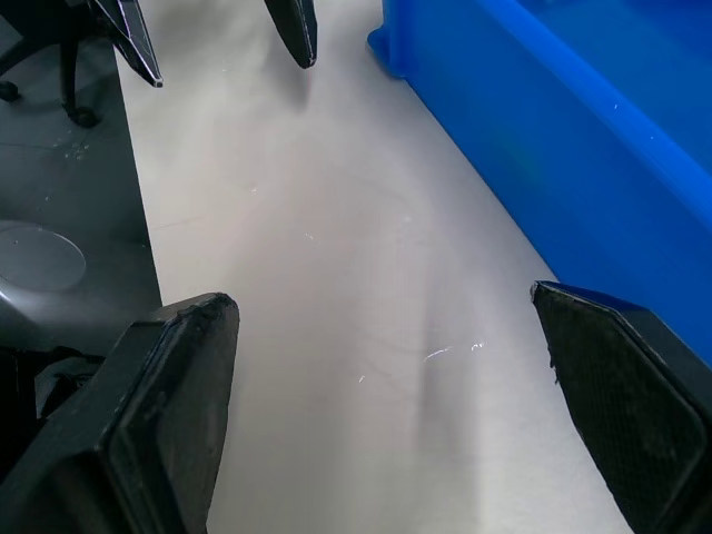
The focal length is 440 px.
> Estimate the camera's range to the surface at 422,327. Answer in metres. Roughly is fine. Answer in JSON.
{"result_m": 0.19}
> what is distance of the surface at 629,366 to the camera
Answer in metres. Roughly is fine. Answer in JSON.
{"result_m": 0.07}
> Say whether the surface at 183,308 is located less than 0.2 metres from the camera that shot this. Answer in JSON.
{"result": true}
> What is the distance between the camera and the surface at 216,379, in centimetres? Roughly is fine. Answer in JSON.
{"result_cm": 8}
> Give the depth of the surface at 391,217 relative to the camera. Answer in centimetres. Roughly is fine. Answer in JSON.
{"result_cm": 22}
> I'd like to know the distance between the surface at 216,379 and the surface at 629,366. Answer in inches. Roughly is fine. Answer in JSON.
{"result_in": 3}
